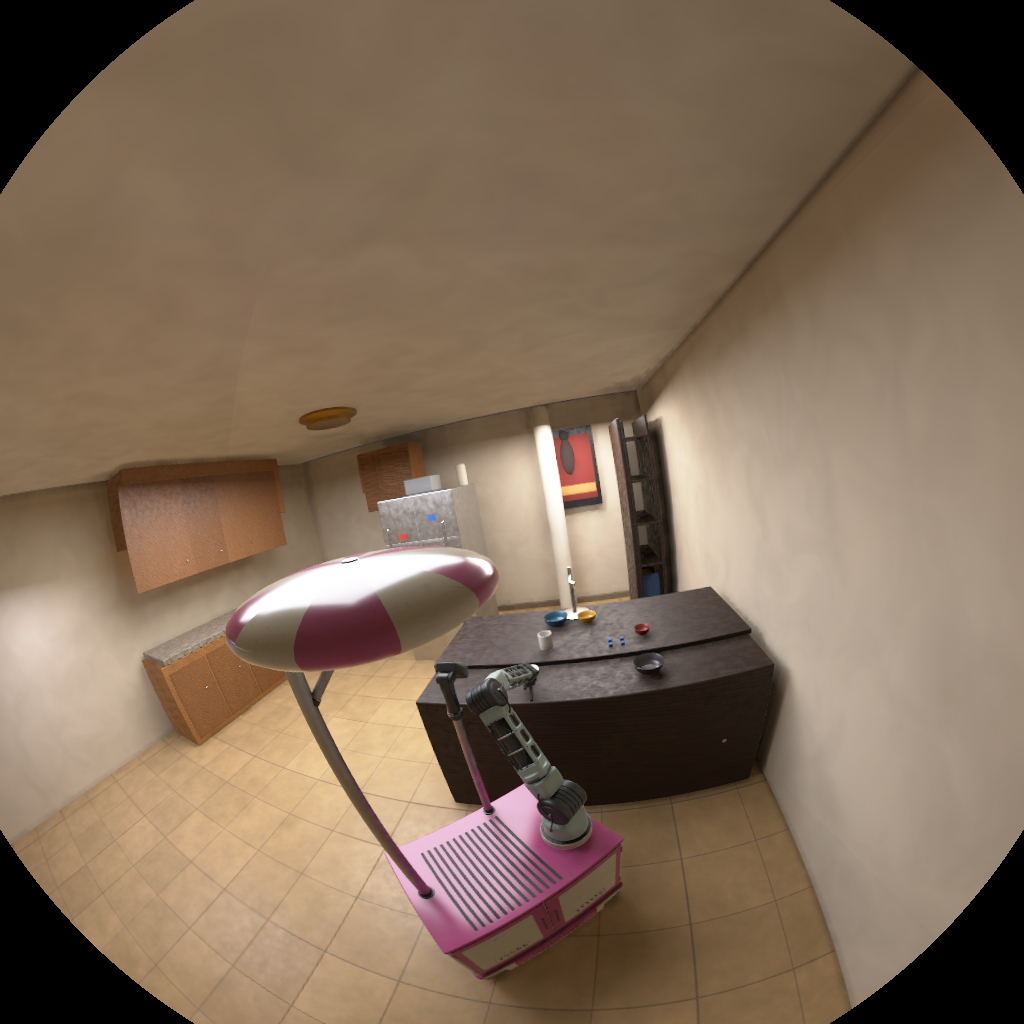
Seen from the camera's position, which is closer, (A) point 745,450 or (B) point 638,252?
(B) point 638,252

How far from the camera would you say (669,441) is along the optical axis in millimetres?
3270

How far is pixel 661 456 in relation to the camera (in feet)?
12.190

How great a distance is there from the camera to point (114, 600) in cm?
191.0

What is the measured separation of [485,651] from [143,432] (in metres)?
2.737

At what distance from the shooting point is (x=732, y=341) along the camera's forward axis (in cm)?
151.3

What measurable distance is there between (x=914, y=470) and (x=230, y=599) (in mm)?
5593

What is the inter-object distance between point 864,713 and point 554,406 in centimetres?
444.0

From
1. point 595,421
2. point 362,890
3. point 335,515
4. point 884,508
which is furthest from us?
point 335,515

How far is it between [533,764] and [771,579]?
146.1 cm

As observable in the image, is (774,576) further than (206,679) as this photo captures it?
No

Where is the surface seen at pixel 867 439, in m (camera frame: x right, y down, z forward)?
(1.096, -0.224, 0.720)

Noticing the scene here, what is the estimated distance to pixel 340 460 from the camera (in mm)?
5213

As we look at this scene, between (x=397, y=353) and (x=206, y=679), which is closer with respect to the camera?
(x=397, y=353)

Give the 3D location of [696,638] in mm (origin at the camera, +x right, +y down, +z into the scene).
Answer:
(996, 683, 1707)

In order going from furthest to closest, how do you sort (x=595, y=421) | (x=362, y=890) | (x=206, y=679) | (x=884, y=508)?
(x=595, y=421)
(x=206, y=679)
(x=362, y=890)
(x=884, y=508)

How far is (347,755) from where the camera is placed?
221.6cm

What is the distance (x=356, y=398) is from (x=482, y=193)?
6.908 feet

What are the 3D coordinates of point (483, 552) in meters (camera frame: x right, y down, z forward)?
(-0.335, 0.476, 4.241)

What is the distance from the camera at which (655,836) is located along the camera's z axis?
1.245m

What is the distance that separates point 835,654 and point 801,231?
60.91 inches

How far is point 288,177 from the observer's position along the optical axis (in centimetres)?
44.8

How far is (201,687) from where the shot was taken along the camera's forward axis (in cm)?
229.2
